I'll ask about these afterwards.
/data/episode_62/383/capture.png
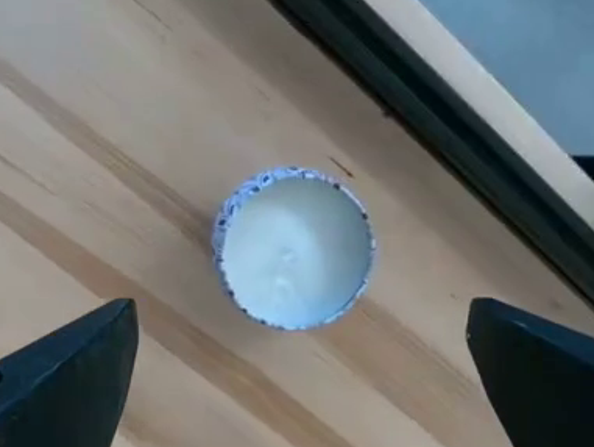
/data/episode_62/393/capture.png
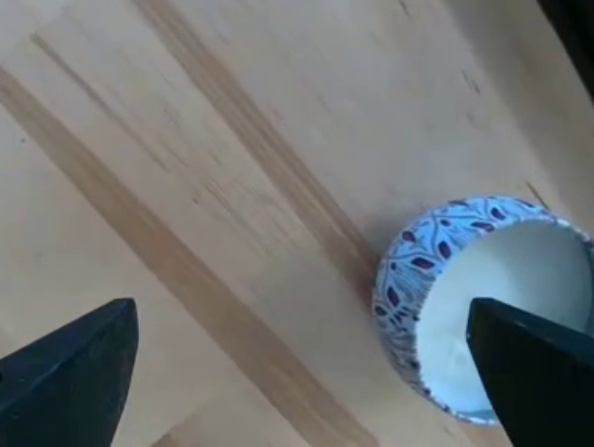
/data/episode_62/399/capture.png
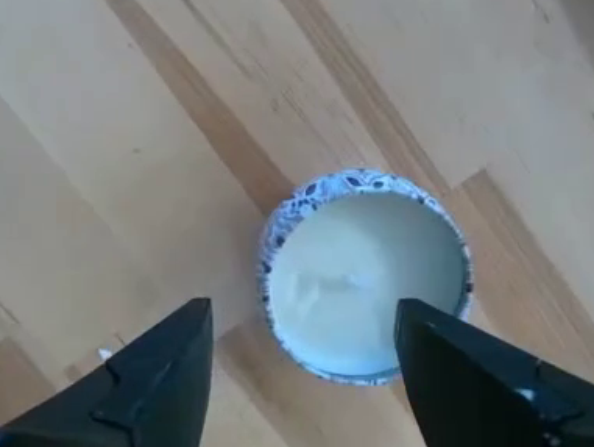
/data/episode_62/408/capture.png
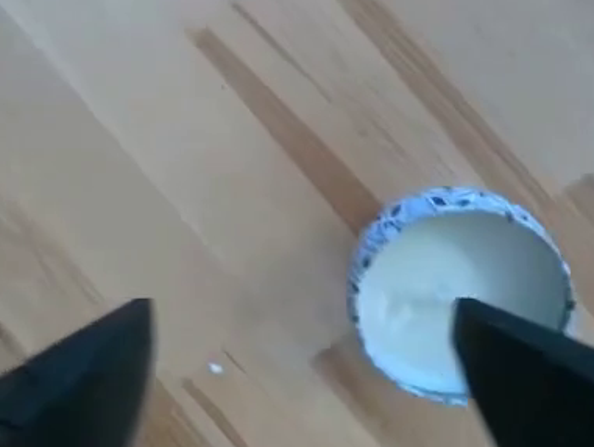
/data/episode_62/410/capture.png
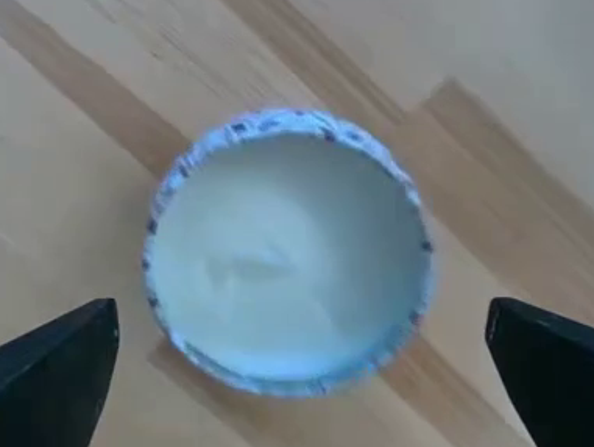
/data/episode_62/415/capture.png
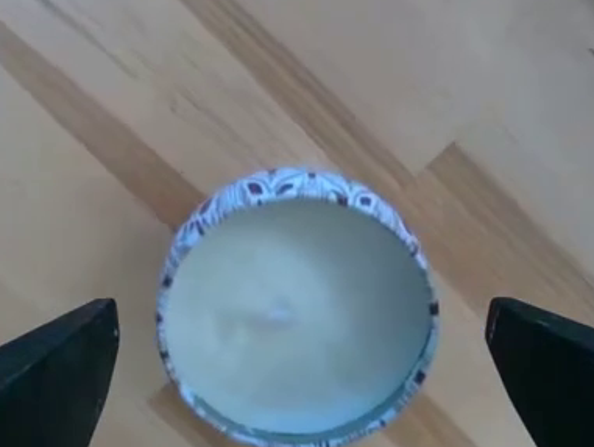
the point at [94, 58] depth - 125 millimetres.
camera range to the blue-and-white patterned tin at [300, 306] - 114 millimetres.
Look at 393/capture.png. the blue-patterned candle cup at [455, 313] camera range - 138 millimetres.
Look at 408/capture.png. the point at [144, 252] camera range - 186 millimetres.
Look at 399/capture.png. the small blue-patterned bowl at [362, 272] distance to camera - 150 millimetres.
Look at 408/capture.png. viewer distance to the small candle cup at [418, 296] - 152 millimetres.
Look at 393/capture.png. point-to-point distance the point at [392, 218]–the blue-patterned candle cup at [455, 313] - 36 millimetres.
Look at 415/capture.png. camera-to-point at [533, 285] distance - 144 millimetres.
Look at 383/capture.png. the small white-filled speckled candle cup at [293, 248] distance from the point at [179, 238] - 52 millimetres.
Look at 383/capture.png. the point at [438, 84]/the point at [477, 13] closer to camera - The point at [438, 84].
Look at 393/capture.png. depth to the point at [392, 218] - 159 millimetres.
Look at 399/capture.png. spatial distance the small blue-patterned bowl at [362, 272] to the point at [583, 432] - 94 millimetres.
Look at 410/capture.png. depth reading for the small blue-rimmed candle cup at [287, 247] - 112 millimetres.
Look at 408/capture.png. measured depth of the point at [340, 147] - 170 millimetres.
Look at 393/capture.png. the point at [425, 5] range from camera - 147 millimetres.
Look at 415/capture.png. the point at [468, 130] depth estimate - 133 millimetres.
